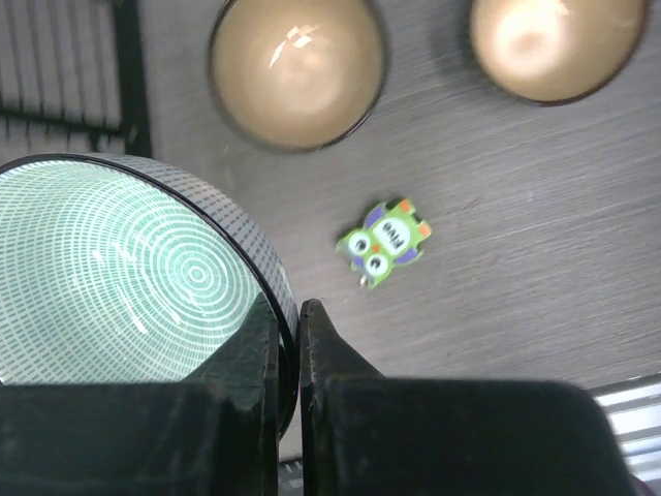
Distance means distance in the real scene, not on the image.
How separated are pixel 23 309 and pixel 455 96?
0.335 metres

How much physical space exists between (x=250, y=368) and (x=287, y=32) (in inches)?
12.16

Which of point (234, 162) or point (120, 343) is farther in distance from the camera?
point (234, 162)

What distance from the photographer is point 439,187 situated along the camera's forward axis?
0.379 metres

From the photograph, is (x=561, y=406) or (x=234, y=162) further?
(x=234, y=162)

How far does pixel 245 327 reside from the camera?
0.112 m

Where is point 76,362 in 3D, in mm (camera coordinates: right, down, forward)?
(-91, 41, 153)

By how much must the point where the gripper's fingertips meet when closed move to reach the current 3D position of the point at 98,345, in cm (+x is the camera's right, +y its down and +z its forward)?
(-7.2, 1.6, 0.9)

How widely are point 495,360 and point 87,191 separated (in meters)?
0.365

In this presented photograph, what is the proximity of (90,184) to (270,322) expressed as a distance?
7.7cm

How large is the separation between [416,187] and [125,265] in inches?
10.67

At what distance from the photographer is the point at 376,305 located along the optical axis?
397 mm

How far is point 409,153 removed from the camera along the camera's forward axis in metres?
0.375

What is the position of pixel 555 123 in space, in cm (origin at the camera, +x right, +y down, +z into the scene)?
(17.9, -10.0, 36.9)

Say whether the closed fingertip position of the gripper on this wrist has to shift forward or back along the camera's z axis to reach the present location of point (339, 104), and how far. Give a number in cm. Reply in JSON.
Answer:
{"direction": "forward", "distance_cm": 19.3}

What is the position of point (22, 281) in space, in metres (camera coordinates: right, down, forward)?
(-0.104, 0.011, 0.143)

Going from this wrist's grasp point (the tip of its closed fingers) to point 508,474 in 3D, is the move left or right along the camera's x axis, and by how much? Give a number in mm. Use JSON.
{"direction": "right", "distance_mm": 25}

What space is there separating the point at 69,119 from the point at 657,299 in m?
0.524

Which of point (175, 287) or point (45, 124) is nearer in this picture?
point (175, 287)

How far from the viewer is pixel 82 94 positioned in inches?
14.42

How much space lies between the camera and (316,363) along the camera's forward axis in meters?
0.089

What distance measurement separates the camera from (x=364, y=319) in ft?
1.309

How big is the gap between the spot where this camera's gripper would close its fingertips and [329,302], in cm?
25.1

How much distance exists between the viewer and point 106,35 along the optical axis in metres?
0.359

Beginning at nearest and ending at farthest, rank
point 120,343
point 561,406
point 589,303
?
point 561,406 < point 120,343 < point 589,303

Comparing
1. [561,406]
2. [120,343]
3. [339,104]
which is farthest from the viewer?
[339,104]

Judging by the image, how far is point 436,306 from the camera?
39.6 centimetres
